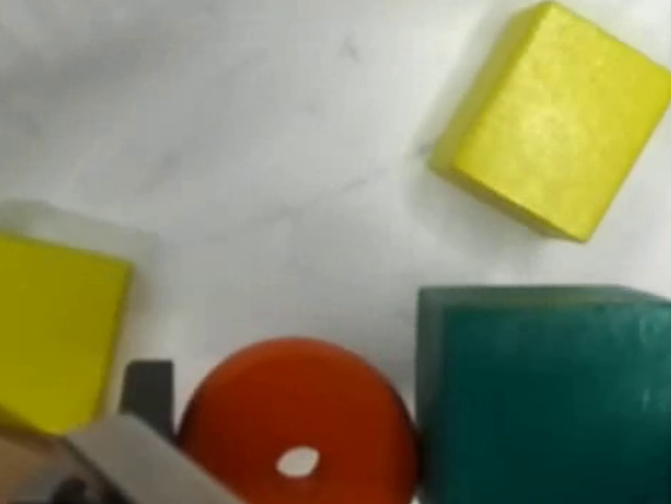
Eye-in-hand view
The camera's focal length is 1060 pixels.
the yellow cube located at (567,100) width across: 3 cm
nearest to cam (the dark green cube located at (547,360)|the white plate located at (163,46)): the dark green cube
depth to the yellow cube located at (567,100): 17 cm
